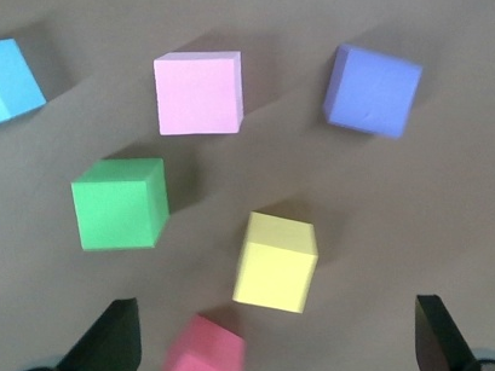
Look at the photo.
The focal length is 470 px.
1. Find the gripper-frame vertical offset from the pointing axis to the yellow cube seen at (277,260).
Down 7.6 cm
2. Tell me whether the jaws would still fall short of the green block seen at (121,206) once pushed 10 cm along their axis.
Yes
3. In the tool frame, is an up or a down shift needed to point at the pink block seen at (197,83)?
Up
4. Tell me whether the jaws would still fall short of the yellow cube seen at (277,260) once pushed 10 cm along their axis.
Yes
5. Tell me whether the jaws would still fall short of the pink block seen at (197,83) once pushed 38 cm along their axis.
No
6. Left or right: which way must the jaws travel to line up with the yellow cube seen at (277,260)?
Left
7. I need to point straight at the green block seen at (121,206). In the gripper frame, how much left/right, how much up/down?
Left 14.0 cm, down 2.3 cm
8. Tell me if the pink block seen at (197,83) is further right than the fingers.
No
